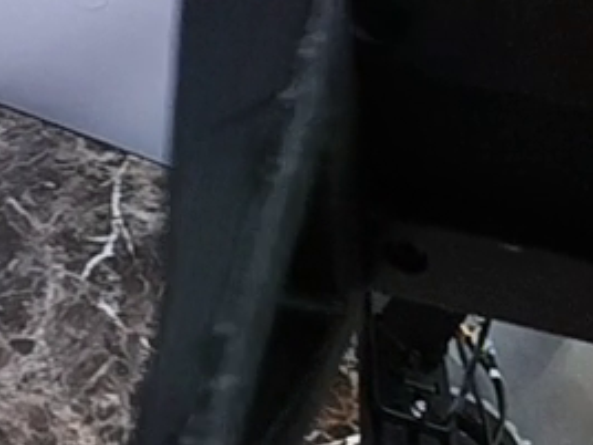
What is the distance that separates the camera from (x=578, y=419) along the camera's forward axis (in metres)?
0.66

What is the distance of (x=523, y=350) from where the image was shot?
0.71 m

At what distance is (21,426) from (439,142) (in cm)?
37.7

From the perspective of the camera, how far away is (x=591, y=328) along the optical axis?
0.383 feet

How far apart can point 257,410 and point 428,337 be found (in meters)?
0.53

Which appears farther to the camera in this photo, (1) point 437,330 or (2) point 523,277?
(1) point 437,330

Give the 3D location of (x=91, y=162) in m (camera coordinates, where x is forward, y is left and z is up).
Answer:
(0.674, 0.185, 0.055)

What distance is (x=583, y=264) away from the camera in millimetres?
110

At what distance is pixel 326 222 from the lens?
0.10 metres

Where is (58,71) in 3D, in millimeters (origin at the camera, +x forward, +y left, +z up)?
(752, 244, 158)

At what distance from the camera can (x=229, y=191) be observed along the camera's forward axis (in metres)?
0.08

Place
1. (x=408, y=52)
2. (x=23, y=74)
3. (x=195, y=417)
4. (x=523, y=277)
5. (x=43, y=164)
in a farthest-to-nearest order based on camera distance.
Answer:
(x=23, y=74) > (x=43, y=164) > (x=523, y=277) > (x=408, y=52) > (x=195, y=417)

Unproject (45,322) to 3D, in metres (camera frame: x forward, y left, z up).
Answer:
(0.490, 0.169, -0.066)

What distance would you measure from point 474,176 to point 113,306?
45.7 centimetres

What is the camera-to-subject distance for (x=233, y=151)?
0.08 meters

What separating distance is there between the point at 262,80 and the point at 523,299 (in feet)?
0.20

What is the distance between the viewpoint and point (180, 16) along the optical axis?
0.283 ft

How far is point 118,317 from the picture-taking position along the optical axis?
0.52m

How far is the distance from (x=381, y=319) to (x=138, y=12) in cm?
37.7

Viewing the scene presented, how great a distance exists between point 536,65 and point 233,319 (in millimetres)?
48

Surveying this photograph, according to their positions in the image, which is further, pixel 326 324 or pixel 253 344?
pixel 326 324

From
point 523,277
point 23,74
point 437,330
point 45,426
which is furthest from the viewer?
point 23,74

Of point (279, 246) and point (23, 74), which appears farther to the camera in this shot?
point (23, 74)
